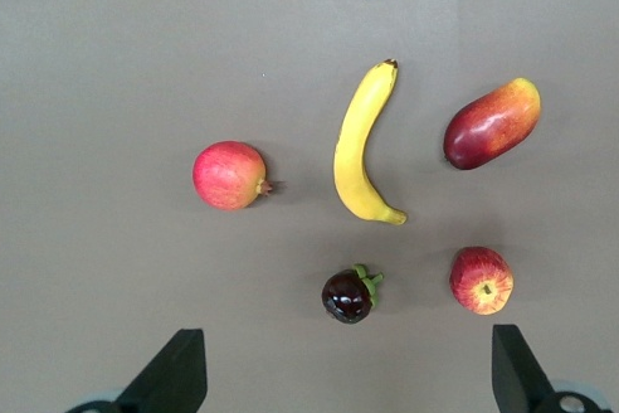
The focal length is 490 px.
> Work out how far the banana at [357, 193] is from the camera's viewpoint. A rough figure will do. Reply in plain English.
Roughly 550 millimetres from the viewpoint.
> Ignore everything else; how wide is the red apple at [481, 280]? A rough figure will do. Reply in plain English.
It measures about 68 millimetres.
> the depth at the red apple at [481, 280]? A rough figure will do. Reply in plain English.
534 millimetres from the camera.
